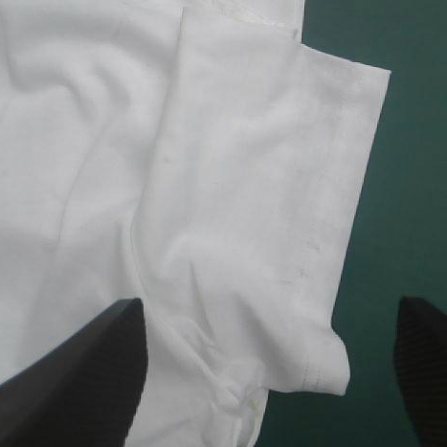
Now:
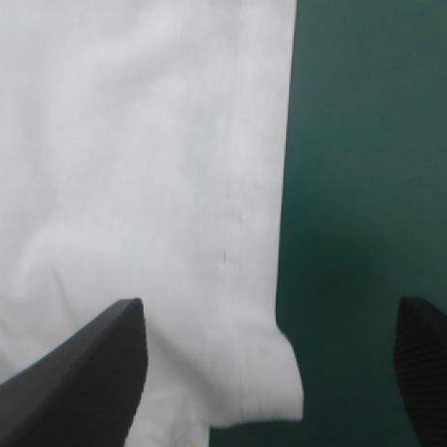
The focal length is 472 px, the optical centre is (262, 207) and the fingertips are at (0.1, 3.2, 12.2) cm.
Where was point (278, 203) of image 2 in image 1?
[346, 242]
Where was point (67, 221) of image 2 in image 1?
[200, 231]
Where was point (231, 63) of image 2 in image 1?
[328, 143]
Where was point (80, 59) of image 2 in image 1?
[229, 127]
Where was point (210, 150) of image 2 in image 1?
[303, 198]
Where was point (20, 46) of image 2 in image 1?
[192, 113]
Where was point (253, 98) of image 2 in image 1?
[340, 168]
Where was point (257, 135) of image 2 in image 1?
[338, 193]
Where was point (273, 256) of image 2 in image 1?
[336, 277]
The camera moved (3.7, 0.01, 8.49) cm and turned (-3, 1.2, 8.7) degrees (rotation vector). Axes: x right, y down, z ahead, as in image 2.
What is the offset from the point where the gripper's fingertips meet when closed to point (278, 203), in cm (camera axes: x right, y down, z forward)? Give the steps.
Same point in image 1: (346, 242)
Lens distortion: small
With the camera's turn undone = (346, 242) rotated by (3, -1.2, -8.7) degrees = (338, 205)
Shift in x = 338 - 278 = 60 px
Pixels from centre = 338 - 262 = 76 px
Depth = (focal length * move right - pixels from centre * move ahead) / shift = (472 * 3.7 - 76 * 8.49) / 60 = (1746.4 - 645.24) / 60 = 1101.16 / 60 = 18.4 cm
Right of the camera = (x - centre x) * depth / focal length = (278 - 262) * 18.4 / 472 = 0.6 cm
Down from the camera = (y - centre y) * depth / focal length = (203 - 207) * 18.4 / 472 = -0.2 cm
From the fingertips = (right, down, depth) - fingertips = (0.6, -0.2, 18.4) - (0.1, 3.2, 12.2) = (0.5, -3.4, 6.2) cm
Between the fingers? no
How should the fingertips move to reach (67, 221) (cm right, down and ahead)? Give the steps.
Same point in image 1: (200, 231)
Lens distortion: small
With the camera's turn undone = (200, 231) rotated by (3, -1.2, -8.7) degrees = (193, 216)
Shift in x = 193 - 67 = 126 px
Pixels from centre = 193 - 262 = -69 px
Depth = (focal length * move right - pixels from centre * move ahead) / shift = (472 * 3.7 - (-69) * 8.49) / 126 = (1746.4 - (-585.81)) / 126 = 2332.21 / 126 = 18.5 cm
Right of the camera = (x - centre x) * depth / focal length = (67 - 262) * 18.5 / 472 = -7.6 cm
Down from the camera = (y - centre y) * depth / focal length = (221 - 207) * 18.5 / 472 = 0.5 cm
From the fingertips = (right, down, depth) - fingertips = (-7.6, 0.5, 18.5) - (0.1, 3.2, 12.2) = (-7.7, -2.7, 6.3) cm
Between the fingers? no
